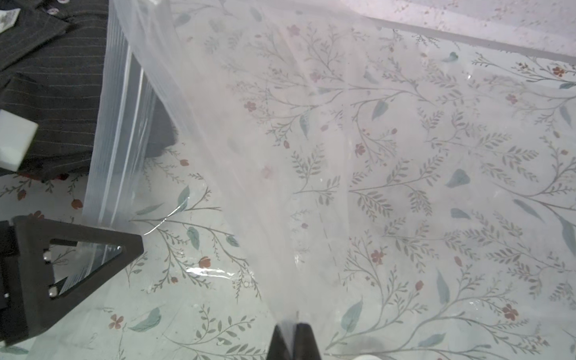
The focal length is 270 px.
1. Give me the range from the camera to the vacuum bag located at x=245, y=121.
31.6 centimeters
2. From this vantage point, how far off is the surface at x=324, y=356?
23.8 centimeters
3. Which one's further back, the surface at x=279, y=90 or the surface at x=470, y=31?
the surface at x=470, y=31
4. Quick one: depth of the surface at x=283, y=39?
36.5 centimeters
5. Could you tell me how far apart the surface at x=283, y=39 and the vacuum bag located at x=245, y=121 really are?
13.0 centimeters
